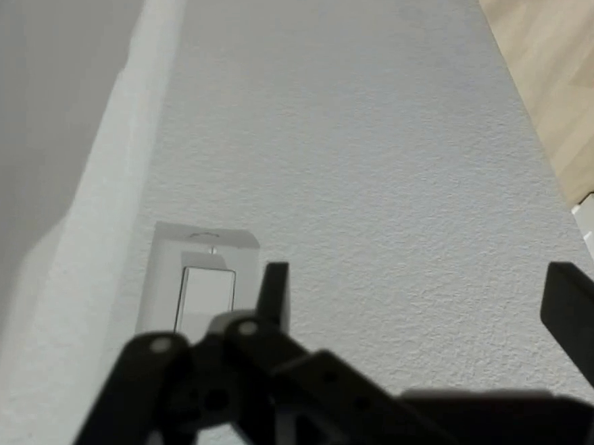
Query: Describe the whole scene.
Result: A dark gripper reaches in from the bottom and right of the view, in front of a pale, textured wall. A light switch with a flat rocker sits on a plate at the lower left, partly hidden by the gripper. A light wood-look surface shows in the upper right corner.
Query: depth of point (x=105, y=371)
Give it in cm. Roughly is fine.
Result: Point (x=105, y=371) sits 29 cm from the camera.
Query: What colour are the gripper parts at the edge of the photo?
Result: Black
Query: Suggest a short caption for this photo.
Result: Robot gripper near a light switch
